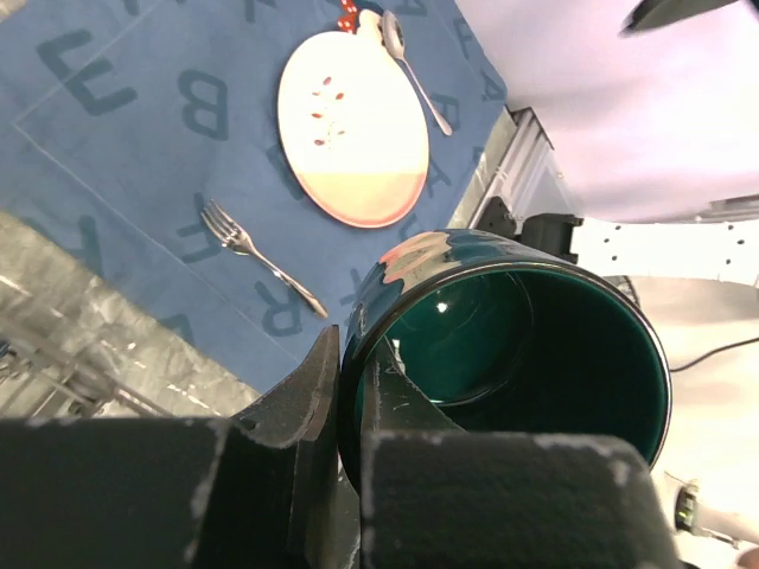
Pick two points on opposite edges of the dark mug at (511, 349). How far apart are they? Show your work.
Real size ~ 8.1 cm
Edges: (343, 362), (657, 339)
Size in the image = sqrt((657 - 343)**2 + (362 - 339)**2) = 315 px
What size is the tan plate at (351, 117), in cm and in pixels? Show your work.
Real size ~ 21.1 cm
Edges: (307, 39), (398, 219)
Size in the image = sqrt((398 - 307)**2 + (219 - 39)**2) = 202 px
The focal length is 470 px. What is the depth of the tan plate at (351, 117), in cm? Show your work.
Distance = focal length * real size / size in the image = 470 * 21.1 / 202 = 49.1 cm
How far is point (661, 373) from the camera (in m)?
0.121
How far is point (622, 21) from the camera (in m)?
0.594
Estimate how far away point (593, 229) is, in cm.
52.8
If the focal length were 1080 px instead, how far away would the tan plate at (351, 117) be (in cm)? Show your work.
Distance = focal length * real size / size in the image = 1080 * 21.1 / 202 = 112.8 cm
